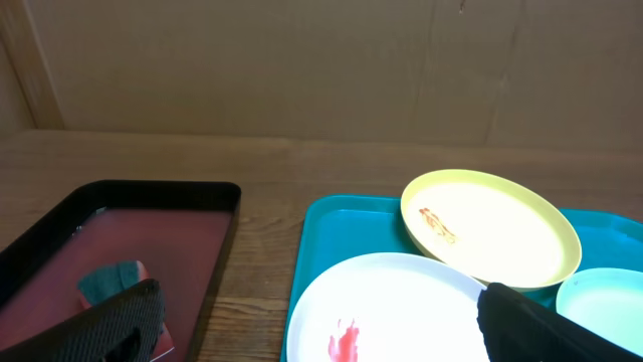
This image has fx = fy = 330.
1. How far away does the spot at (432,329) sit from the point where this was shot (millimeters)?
269
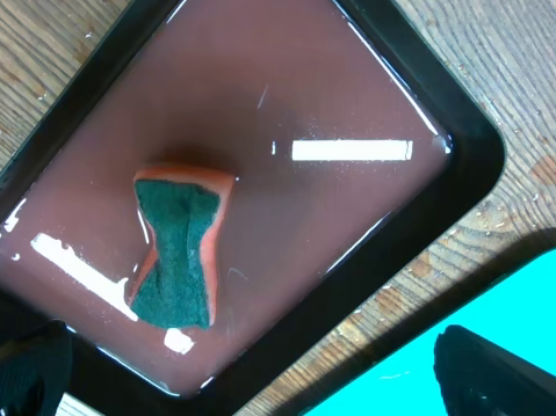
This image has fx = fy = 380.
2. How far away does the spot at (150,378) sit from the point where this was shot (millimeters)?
260
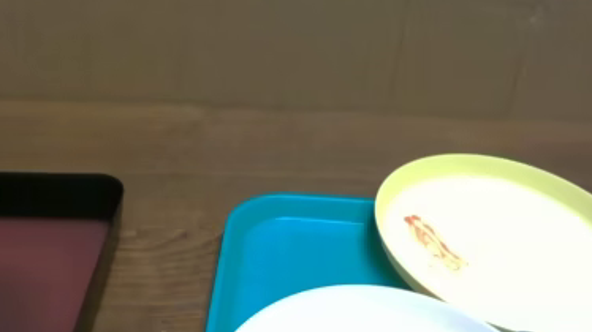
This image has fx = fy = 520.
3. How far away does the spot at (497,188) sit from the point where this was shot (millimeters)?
440
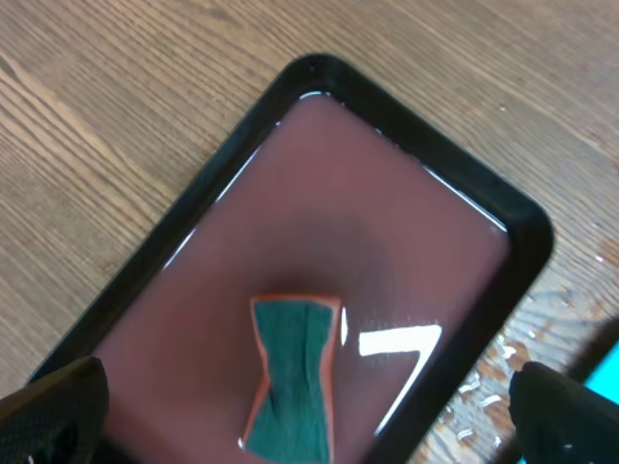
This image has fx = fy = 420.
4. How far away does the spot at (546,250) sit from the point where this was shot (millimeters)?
236
